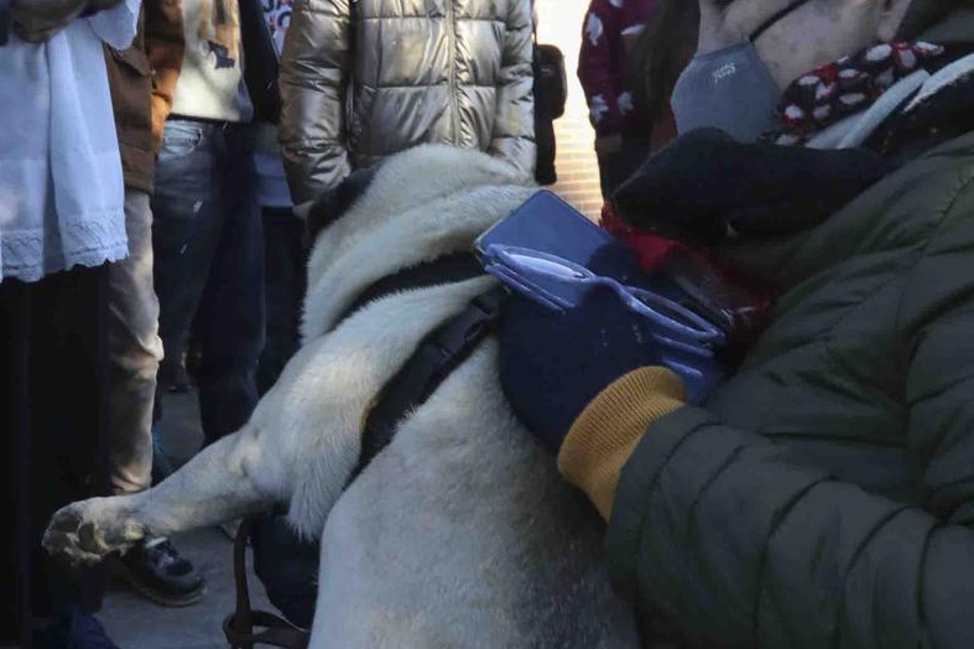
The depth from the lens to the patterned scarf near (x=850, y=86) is 39.4 inches.
